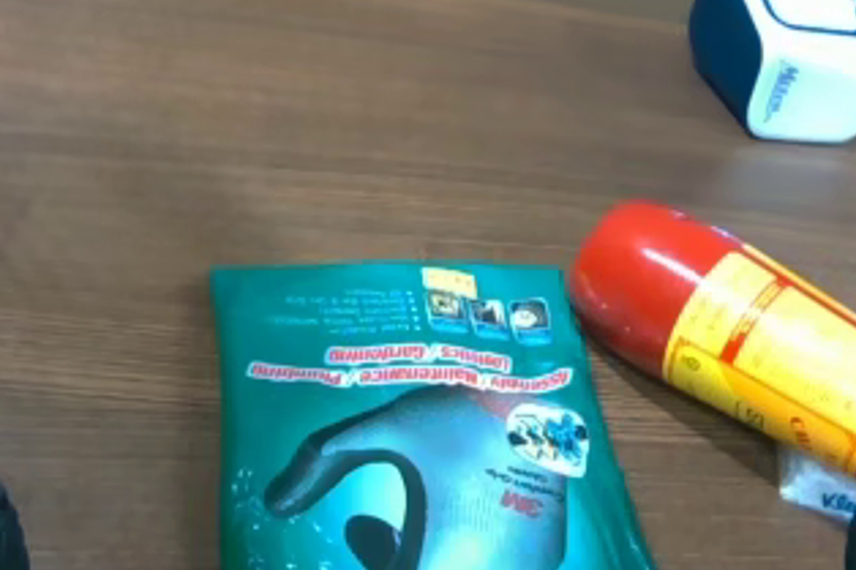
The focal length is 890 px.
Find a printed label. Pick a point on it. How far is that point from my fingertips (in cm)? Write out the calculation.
Where the fingertips would meet: pixel (446, 532), depth ≈ 9.5 cm
Printed label: pixel (772, 355), depth ≈ 29.7 cm
Ahead = object depth − fingertip depth = 29.7 − 9.5 = 20.2 cm
Right of the fingertips ≈ 10.8 cm
Down from the fingertips ≈ 1.2 cm
Total distance = √(ahead² + right² + down²) = √(20.2² + 10.8² + 1.2²) = 22.9 cm
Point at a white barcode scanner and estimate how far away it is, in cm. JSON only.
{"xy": [786, 39], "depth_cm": 50.6}
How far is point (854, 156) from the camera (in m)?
0.540
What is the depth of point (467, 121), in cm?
47.8
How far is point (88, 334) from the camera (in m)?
0.311
